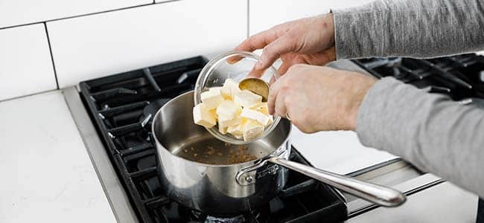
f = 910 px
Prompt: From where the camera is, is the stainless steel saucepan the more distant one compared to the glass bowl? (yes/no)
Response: No.

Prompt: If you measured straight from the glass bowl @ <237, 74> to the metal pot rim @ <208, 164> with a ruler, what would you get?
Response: 0.8 feet.

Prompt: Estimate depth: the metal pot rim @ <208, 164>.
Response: 3.9 feet.

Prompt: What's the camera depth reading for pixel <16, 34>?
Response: 4.9 feet.

